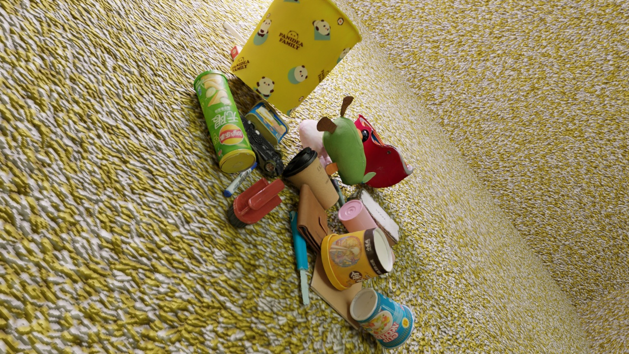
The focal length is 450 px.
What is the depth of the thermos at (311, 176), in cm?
104.5
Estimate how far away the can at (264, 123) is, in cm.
103.8
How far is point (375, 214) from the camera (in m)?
1.191
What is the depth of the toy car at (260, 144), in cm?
97.9
